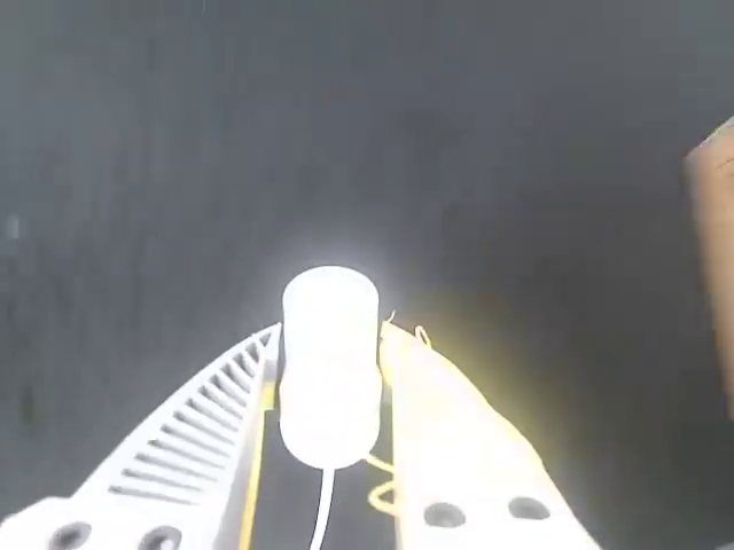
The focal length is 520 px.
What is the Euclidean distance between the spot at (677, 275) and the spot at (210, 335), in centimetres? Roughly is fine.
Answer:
~26 cm
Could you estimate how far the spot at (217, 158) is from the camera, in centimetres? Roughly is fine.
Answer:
~30 cm
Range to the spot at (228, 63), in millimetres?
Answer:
~311 mm
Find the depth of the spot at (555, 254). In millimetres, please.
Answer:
~293 mm
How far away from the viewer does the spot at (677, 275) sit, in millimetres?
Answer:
~292 mm
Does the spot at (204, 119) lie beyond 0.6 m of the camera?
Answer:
No
